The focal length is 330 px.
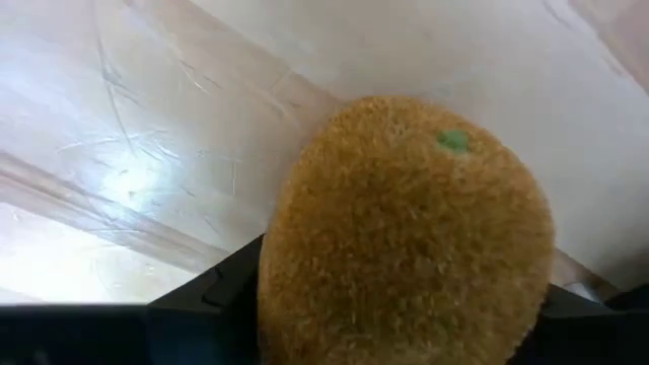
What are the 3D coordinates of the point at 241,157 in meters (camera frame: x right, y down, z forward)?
(-0.020, -0.007, 0.080)

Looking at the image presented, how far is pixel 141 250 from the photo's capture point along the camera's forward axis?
100mm

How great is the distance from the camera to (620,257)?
3.98 inches

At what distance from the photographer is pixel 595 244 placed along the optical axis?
0.098 m

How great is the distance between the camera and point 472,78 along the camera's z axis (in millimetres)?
68

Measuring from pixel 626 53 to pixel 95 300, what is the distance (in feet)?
0.541

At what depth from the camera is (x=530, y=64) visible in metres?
0.067

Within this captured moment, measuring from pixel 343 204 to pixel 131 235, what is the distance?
7.2 cm

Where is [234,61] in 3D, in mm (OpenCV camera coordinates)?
(-18, -25, 67)

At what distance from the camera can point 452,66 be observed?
67mm

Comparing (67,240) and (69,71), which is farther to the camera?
(67,240)

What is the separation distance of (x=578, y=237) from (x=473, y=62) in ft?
0.220

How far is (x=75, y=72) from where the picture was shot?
6.8 centimetres

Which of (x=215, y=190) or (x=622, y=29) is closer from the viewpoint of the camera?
(x=622, y=29)

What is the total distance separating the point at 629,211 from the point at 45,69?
14.7 centimetres

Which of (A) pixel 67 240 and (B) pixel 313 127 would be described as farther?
(A) pixel 67 240

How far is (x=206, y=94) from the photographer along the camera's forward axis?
71 millimetres
